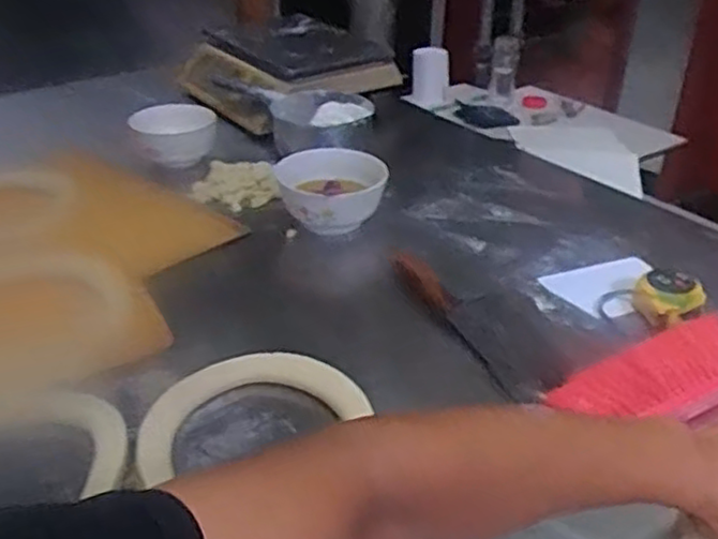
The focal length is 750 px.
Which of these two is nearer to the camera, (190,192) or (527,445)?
(527,445)

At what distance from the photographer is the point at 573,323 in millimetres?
882

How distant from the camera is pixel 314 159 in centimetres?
112.1

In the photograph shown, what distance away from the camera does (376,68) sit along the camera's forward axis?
4.908 ft

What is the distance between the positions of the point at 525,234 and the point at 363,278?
0.258 meters

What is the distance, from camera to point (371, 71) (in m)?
1.492

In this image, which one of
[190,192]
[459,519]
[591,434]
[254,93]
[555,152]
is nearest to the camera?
[459,519]

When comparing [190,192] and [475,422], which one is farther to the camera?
[190,192]

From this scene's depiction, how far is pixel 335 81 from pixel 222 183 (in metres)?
0.403

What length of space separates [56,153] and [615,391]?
39.37 inches

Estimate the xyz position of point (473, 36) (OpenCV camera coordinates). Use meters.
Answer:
(0.380, -0.774, 2.514)

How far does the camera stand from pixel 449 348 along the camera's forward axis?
0.883 m

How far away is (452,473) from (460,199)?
2.544 ft

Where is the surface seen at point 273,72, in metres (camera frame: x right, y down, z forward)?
(-0.158, -0.366, 1.405)

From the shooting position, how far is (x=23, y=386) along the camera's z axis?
2.427ft

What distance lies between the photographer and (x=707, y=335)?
0.761 m

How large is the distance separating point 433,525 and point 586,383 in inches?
13.17

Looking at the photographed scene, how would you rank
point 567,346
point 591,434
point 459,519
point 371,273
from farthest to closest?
point 371,273
point 567,346
point 591,434
point 459,519

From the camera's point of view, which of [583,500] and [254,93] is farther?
[254,93]

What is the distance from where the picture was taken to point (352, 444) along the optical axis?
408 millimetres

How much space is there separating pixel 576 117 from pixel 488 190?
1078 millimetres

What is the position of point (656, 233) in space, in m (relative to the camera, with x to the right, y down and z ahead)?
(0.429, -0.053, 1.085)

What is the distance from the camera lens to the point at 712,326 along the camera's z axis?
0.775m
